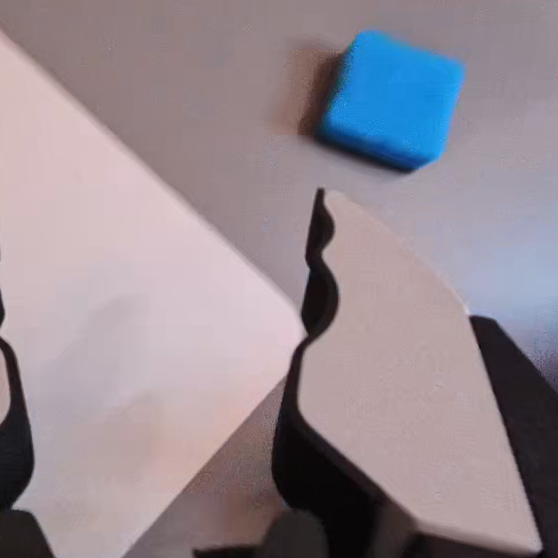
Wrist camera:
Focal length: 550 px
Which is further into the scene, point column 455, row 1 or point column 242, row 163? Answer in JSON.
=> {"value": "point column 455, row 1"}
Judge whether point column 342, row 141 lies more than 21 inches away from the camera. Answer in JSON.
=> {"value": false}
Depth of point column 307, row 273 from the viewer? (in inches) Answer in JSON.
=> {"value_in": 9.9}
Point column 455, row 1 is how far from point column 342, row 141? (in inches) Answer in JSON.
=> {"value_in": 4.1}
